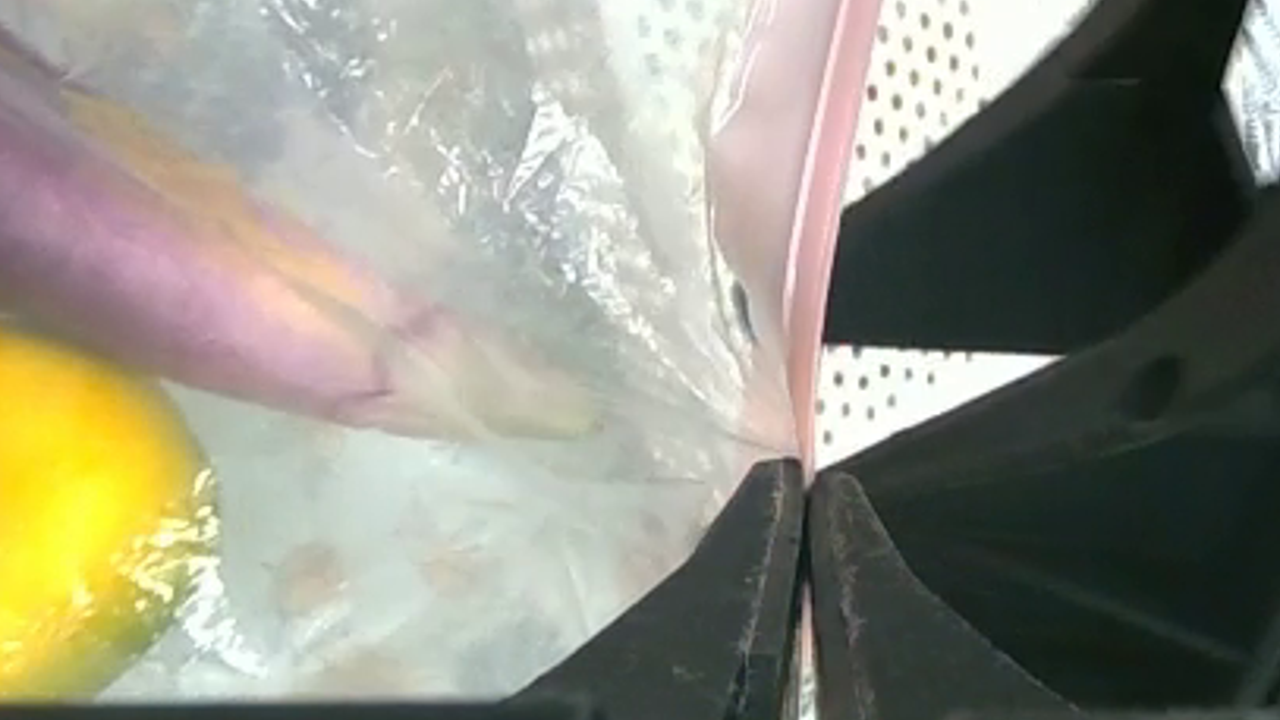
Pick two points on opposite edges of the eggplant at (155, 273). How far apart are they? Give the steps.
True size ≈ 3.9 cm
Edges: (105, 354), (222, 167)
Size in the image = √((222 - 105)² + (354 - 167)²) = 221 px
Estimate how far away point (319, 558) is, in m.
0.322
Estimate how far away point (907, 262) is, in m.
0.223
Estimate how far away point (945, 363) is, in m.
0.464
